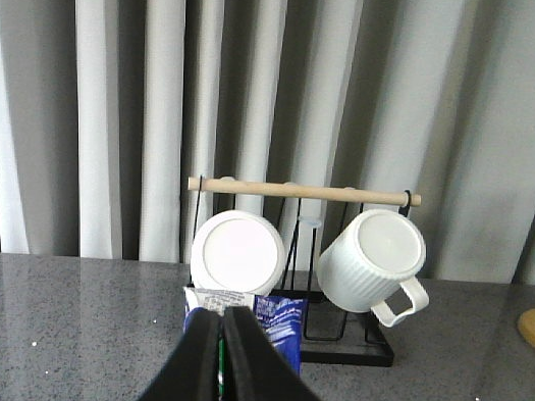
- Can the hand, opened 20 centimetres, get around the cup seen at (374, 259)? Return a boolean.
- true
